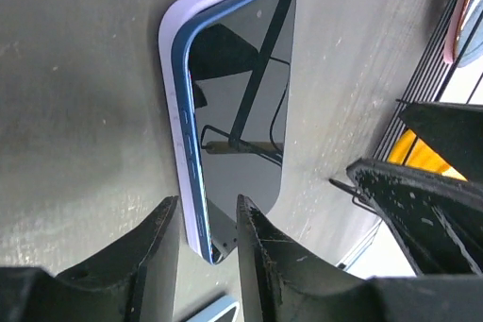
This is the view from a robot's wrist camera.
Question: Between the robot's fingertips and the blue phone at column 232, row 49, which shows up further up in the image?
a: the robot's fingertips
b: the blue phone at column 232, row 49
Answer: b

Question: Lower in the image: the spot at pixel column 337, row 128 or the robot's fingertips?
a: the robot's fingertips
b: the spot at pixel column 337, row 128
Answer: a

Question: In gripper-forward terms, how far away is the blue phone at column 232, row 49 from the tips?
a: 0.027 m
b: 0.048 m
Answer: b

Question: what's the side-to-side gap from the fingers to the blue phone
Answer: 0.010 m right

